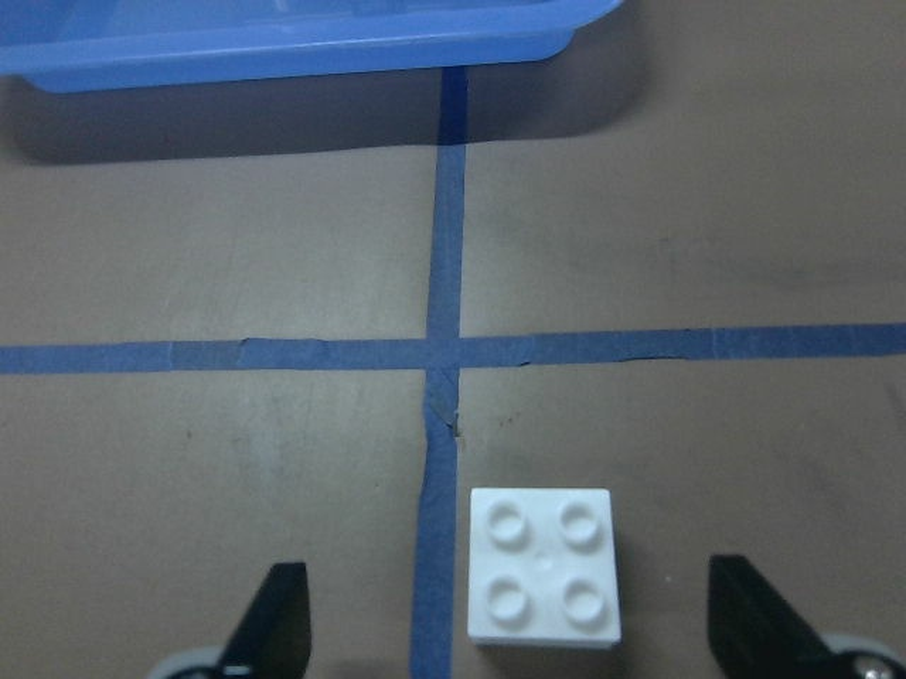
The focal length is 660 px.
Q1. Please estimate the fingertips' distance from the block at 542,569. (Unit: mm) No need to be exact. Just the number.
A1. 20

